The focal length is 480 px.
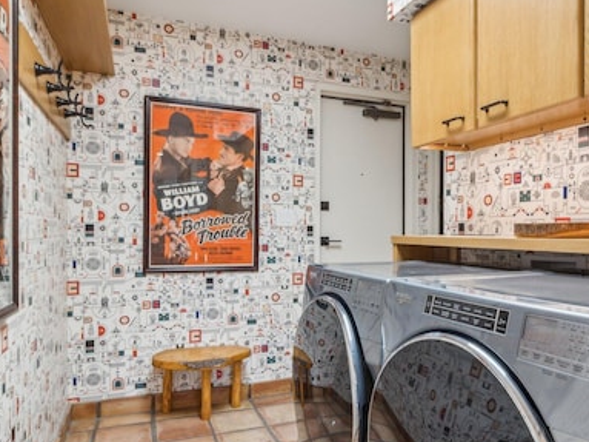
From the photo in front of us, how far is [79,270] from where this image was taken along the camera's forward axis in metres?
3.14

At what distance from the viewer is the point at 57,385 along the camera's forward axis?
2677 mm

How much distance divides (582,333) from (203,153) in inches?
119

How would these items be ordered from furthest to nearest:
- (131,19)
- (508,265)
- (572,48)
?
1. (131,19)
2. (508,265)
3. (572,48)

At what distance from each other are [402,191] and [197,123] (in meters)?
1.70

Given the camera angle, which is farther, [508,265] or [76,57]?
[76,57]

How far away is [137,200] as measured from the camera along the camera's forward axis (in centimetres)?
329

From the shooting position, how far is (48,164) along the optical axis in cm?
247

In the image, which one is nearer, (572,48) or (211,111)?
(572,48)

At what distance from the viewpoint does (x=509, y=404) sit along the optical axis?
0.75 meters

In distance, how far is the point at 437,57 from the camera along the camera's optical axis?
2.18 metres

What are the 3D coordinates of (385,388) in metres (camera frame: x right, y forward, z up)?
(0.22, 1.13, -0.40)

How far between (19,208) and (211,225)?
5.55ft

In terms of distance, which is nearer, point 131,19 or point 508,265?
point 508,265

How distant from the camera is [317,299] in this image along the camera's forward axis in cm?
160

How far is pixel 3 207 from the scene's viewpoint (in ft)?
5.06

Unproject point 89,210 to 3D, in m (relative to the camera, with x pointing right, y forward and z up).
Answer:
(-1.27, 3.18, 0.06)

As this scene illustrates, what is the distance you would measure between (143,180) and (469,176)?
6.83ft

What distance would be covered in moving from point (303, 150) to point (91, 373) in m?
2.08

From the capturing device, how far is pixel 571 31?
1.50m

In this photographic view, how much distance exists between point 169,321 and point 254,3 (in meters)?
2.11

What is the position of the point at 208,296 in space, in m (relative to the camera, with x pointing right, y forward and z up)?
(-0.59, 3.39, -0.53)

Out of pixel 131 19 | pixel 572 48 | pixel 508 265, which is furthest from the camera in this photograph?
pixel 131 19
